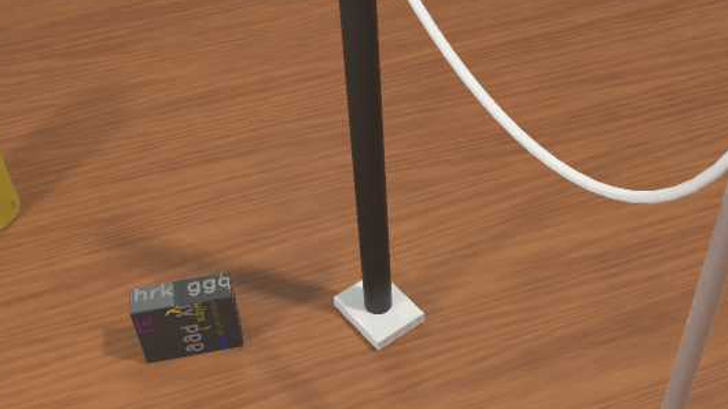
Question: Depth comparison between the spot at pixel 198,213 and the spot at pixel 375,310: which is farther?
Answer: The spot at pixel 198,213.

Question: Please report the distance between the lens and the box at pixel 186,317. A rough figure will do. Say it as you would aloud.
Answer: Seventy-nine centimetres.

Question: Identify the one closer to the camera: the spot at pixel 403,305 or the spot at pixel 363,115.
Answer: The spot at pixel 363,115.

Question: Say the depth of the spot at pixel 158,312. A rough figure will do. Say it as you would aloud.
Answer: Seventy-eight centimetres.

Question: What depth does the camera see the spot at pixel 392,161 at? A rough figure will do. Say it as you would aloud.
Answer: Ninety-nine centimetres.

